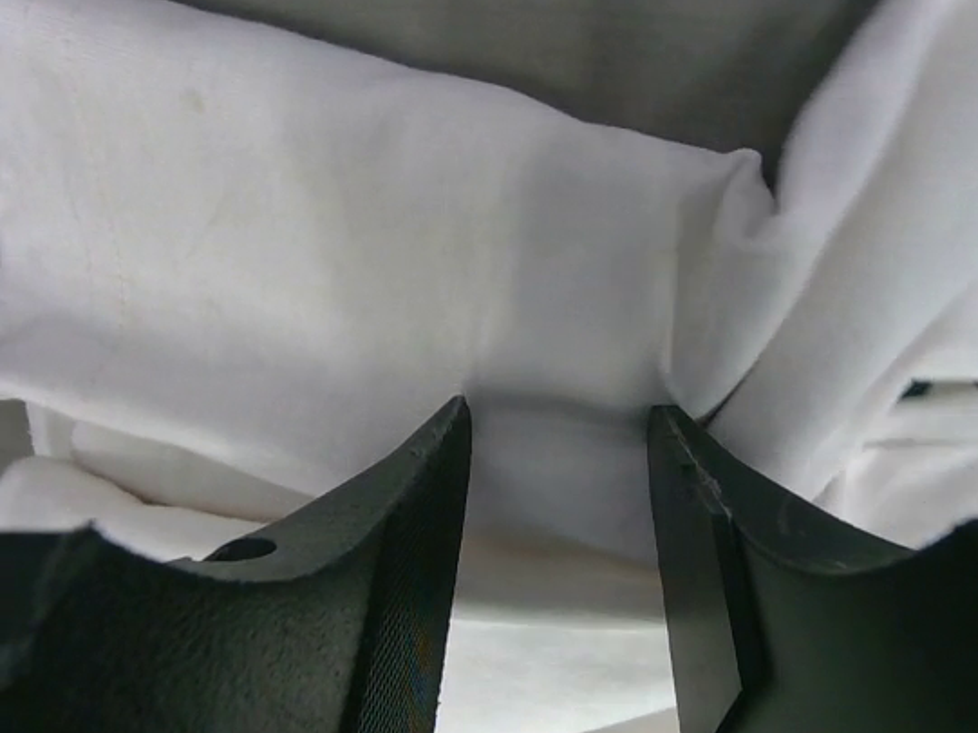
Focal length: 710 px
The off-center distance of the white cloth located at (x=279, y=239) from the gripper centerline is 5.3 cm to the left.
The fingertips would come level with the white cloth located at (x=279, y=239) after a forward move of 1.7 cm.
